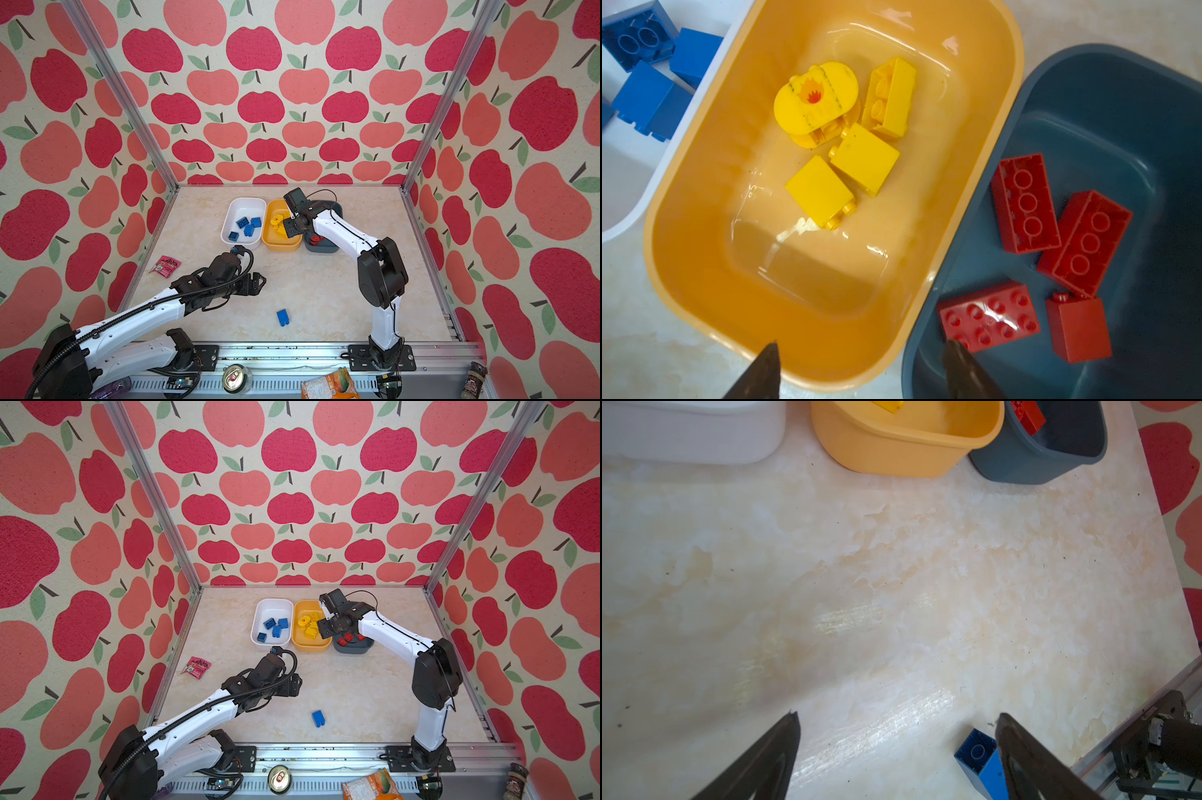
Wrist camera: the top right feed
How far laterally do the gripper fingers have to travel to be aligned with the yellow tub @ column 672, row 265? Tell me briefly.
Answer: From here, 0.11m to the left.
Straight-line distance, gripper fingertips to the slate-blue tub @ column 1183, row 97? Answer in a sentence.
Answer: I'd put it at 0.23m.
For this image, determine the depth of the yellow tub @ column 672, row 265. Answer in a sentence.
Answer: It's 0.16m away.
